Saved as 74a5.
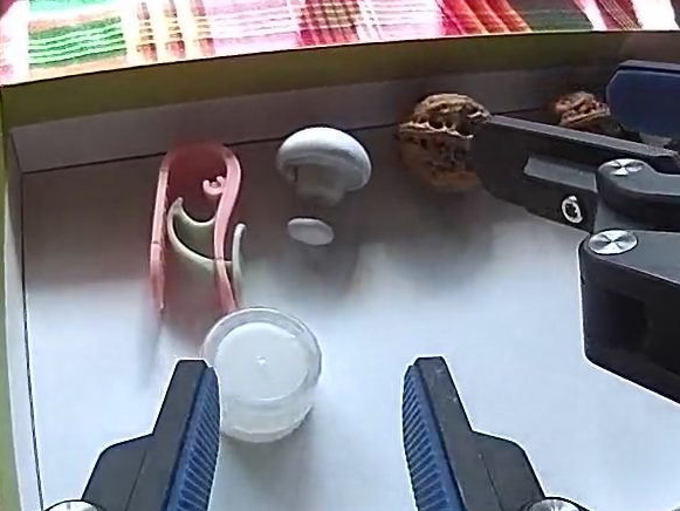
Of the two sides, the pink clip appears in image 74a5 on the left.
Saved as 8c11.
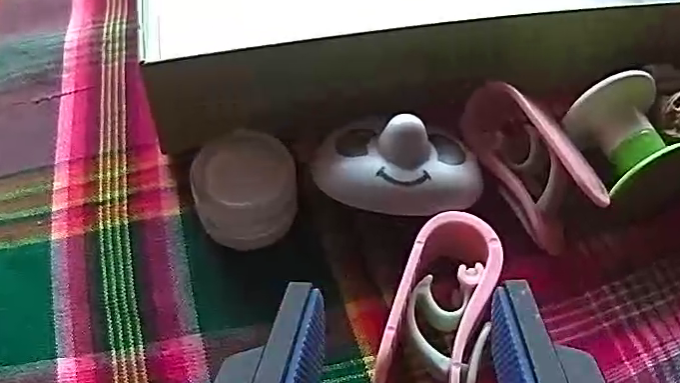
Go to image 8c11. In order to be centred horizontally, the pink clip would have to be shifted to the left.
